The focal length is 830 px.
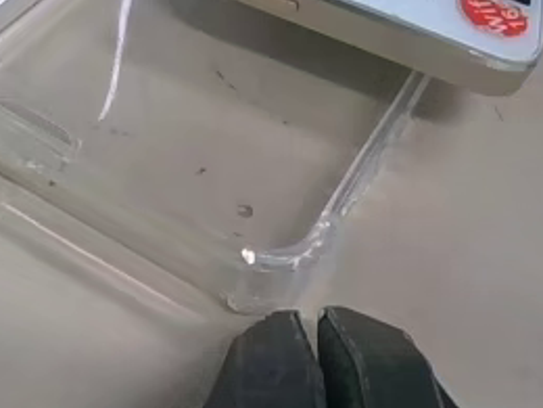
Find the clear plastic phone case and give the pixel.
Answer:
[134, 116]

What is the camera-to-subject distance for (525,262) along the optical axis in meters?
0.122

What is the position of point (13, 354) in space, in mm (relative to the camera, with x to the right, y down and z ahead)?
(-31, 18, 95)

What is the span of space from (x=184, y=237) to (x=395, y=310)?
30 mm

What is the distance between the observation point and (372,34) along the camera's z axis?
0.122 m

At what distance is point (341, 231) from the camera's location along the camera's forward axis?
11.7 centimetres

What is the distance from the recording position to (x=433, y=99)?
5.45 inches

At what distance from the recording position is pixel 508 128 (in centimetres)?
13.9

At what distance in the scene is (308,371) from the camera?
0.256ft

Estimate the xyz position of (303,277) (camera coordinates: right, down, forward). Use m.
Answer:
(0.004, 0.010, 0.110)

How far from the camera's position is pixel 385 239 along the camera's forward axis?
0.118 metres

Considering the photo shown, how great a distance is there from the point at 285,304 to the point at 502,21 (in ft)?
0.176

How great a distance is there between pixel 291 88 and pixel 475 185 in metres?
0.032

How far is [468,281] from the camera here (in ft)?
0.386

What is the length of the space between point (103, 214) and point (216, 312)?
0.064ft
